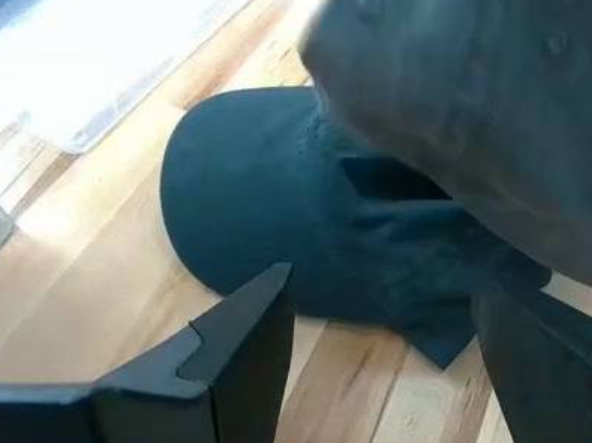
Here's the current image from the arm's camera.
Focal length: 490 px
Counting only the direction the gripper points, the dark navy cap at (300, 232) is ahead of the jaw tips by 12.4 cm.
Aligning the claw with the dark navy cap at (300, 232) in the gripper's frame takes 3.4 cm left and 3.9 cm down.
